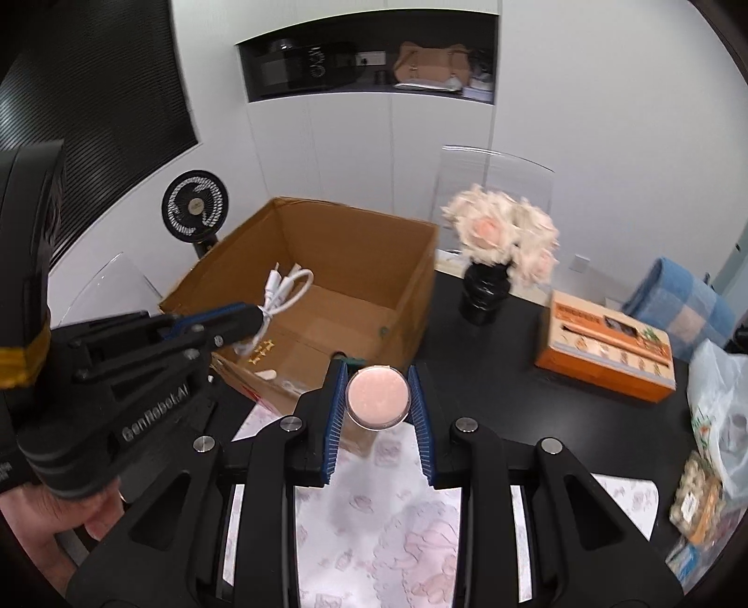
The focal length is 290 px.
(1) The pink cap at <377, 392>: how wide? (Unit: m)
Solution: My estimate is 0.022 m.
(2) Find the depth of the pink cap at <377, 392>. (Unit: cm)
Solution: I'd say 9.1 cm.
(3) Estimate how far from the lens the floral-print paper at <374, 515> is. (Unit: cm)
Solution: About 32.1 cm from the camera.
